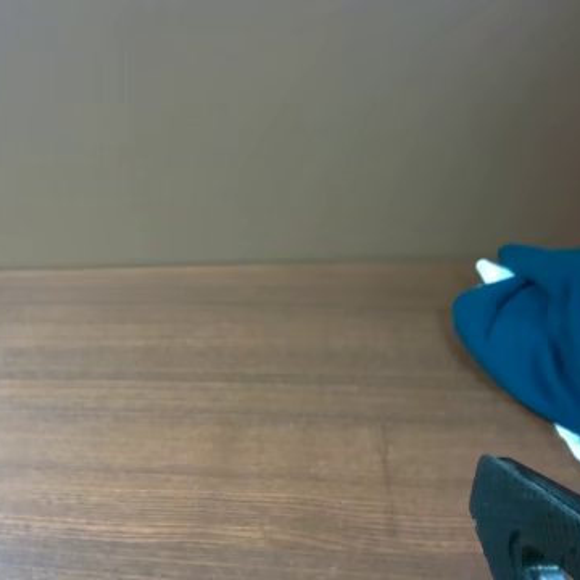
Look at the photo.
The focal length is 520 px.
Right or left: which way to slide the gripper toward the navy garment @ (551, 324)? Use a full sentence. With the gripper as reference, the navy garment @ (551, 324) sits to the right.
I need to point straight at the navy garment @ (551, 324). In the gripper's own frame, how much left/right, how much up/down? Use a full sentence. Aligning the claw with the navy garment @ (551, 324) in the tool frame takes 23.9 cm to the right and 11.7 cm down.
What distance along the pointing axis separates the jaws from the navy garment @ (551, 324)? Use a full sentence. For the fingertips to be even with the navy garment @ (551, 324), the arm must advance 27.7 cm.
